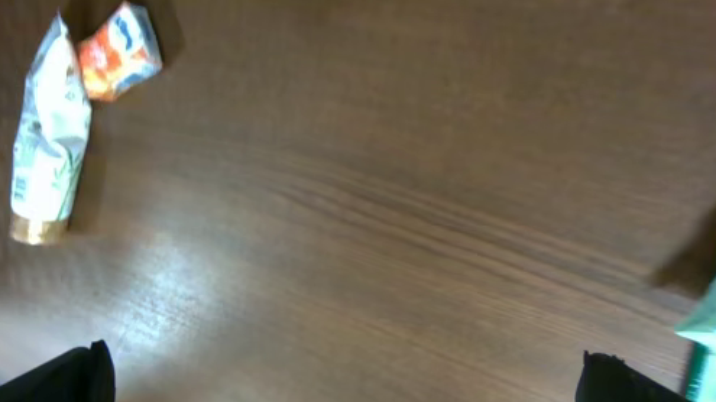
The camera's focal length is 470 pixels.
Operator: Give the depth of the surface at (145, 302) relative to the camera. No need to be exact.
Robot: Maybe 43 centimetres.
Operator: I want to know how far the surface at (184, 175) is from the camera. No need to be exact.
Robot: Approximately 40 centimetres.
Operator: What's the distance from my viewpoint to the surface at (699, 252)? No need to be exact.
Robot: The camera is 27 centimetres from the surface at (699, 252).
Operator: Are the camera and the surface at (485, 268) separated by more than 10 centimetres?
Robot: yes
